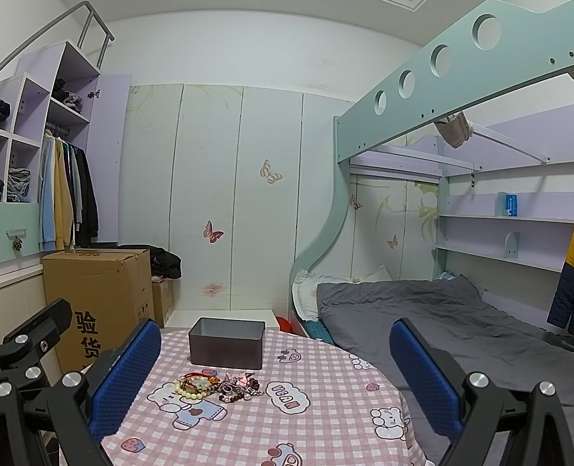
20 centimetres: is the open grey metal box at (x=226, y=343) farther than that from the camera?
Yes.
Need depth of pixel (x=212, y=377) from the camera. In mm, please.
Looks like 425 millimetres.
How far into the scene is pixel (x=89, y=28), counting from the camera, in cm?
Estimated at 137.2 centimetres.
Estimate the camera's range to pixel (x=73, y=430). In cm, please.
The camera is 4.2 centimetres from pixel (x=73, y=430).
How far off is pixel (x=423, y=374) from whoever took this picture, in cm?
Its depth is about 8.2 centimetres.
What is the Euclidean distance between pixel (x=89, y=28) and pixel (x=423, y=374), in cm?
Best guess: 262.5 centimetres.
